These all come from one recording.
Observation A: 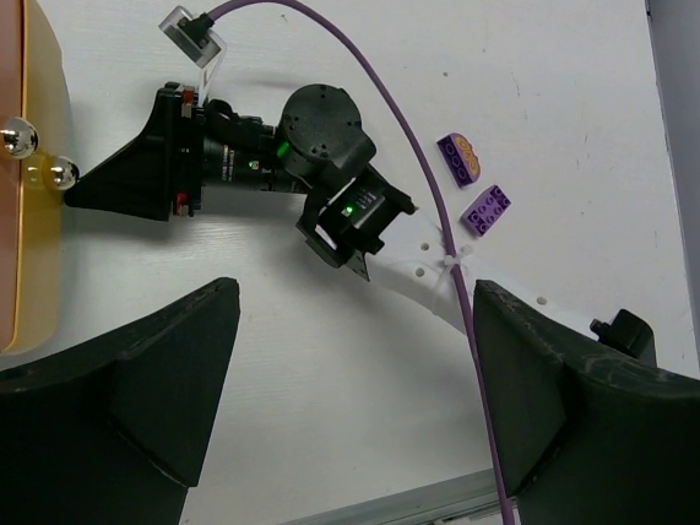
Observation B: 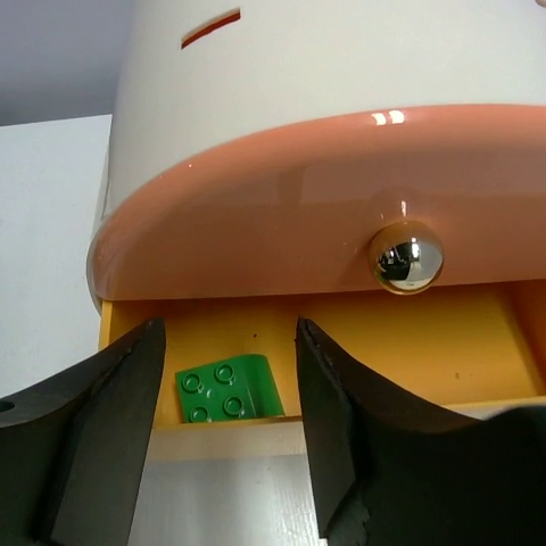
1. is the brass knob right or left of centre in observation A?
left
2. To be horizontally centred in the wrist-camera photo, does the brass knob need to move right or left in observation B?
left
